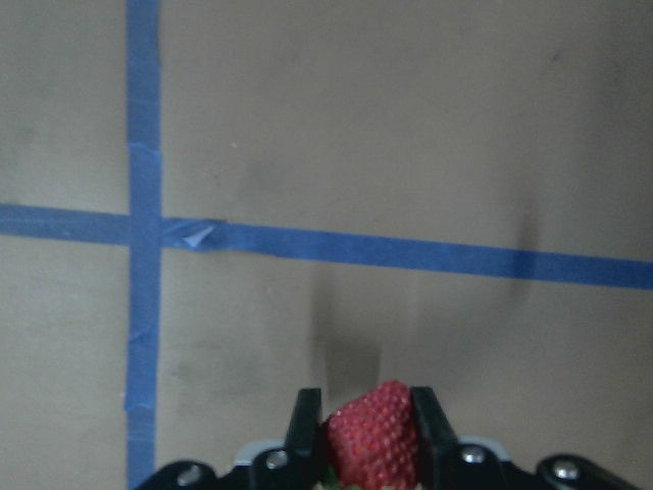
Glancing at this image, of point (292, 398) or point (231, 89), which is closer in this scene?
point (231, 89)

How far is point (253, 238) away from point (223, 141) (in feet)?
0.105

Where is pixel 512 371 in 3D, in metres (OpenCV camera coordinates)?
(0.066, 0.045, 0.170)

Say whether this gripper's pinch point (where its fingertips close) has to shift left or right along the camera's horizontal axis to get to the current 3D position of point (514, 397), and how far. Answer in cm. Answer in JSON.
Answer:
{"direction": "right", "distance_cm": 5.6}

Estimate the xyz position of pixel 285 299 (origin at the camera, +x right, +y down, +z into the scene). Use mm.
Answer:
(-14, 18, 160)

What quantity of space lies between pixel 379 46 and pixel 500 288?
0.089m

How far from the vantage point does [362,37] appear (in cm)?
14.3

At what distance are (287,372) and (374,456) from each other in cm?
4.9

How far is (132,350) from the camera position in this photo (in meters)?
0.161

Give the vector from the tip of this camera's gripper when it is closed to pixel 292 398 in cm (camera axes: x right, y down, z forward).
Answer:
(-2.5, -0.4, 0.7)

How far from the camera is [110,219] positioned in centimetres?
15.1

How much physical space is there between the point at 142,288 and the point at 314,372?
65 mm

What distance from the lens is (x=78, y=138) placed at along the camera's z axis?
0.145 metres

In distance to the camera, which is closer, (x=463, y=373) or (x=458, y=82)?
(x=458, y=82)

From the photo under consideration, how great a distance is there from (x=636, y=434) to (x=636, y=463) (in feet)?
0.043

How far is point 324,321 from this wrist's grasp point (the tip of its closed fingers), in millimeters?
35

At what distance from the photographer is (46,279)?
154mm

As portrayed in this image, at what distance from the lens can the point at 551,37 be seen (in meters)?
0.145

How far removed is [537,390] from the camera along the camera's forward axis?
0.172m

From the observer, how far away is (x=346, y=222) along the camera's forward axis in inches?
6.11

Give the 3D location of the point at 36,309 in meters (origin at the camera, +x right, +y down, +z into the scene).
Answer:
(-0.096, 0.021, 0.156)

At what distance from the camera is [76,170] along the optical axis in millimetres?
147

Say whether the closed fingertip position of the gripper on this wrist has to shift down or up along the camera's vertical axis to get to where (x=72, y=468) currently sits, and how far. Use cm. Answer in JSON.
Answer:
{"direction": "down", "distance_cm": 2.2}
